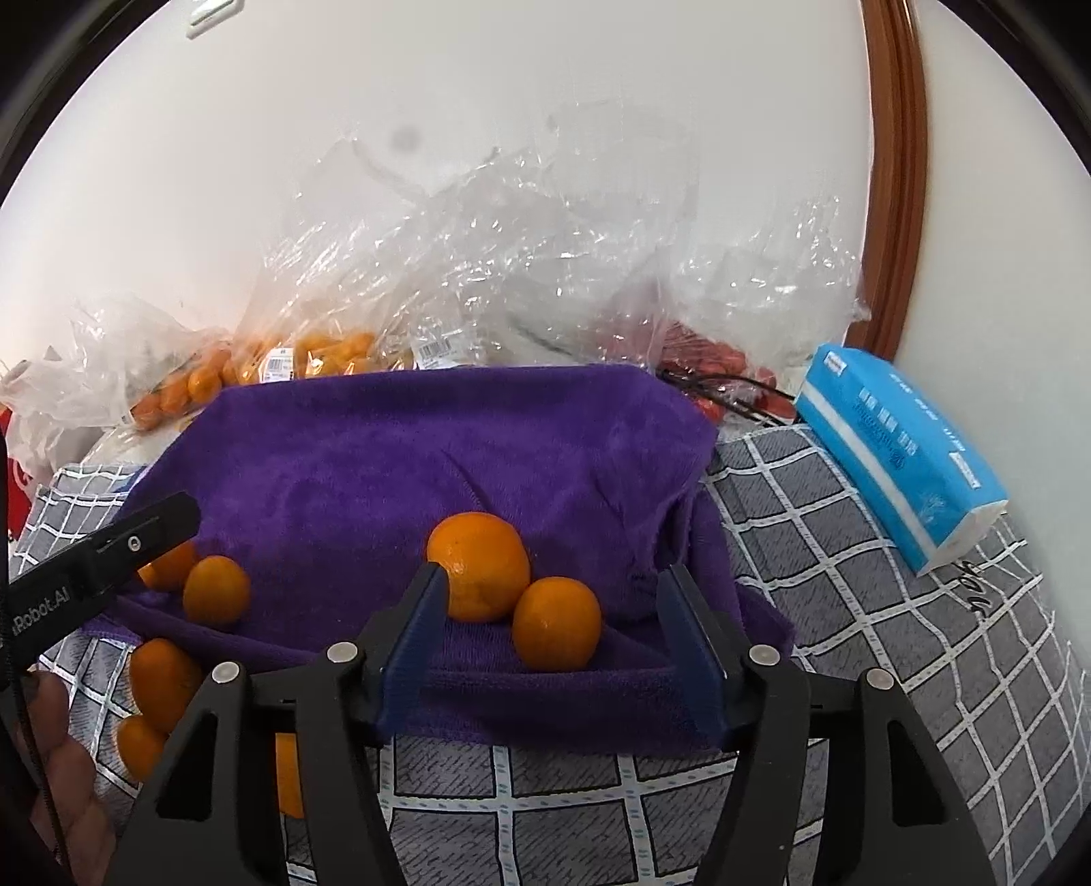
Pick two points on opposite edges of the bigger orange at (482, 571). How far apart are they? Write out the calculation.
Actual size ~ 4.2 cm
Endpoints: (460, 513), (501, 619)
Apparent size = sqrt((501 - 460)**2 + (619 - 513)**2) = 114 px
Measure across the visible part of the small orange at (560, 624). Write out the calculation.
Actual size ~ 3.1 cm
Endpoints: (511, 624), (603, 624)
Apparent size = 603 - 511 = 92 px
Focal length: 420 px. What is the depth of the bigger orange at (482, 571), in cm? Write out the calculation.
Depth = focal length * actual size / apparent size = 420 * 4.2 / 114 = 15.5 cm
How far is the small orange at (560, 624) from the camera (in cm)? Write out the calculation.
Depth = focal length * actual size / apparent size = 420 * 3.1 / 92 = 14.2 cm
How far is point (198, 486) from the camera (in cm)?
20.8
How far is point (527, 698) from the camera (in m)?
0.109
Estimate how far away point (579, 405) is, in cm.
26.3
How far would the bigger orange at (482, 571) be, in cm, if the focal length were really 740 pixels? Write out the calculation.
Depth = focal length * actual size / apparent size = 740 * 4.2 / 114 = 27.3 cm
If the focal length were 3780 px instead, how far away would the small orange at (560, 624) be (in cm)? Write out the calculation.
Depth = focal length * actual size / apparent size = 3780 * 3.1 / 92 = 127.4 cm
